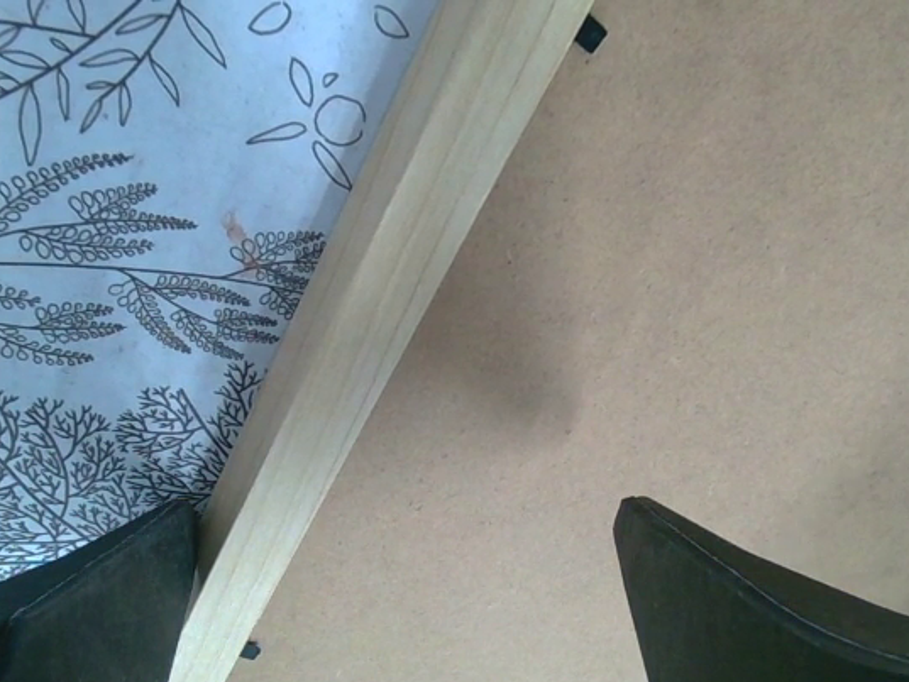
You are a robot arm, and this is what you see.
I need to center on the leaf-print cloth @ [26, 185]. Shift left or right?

left

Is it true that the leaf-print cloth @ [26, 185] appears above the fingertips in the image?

yes

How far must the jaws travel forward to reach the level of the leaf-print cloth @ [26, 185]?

1.1 cm

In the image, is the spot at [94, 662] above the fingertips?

no

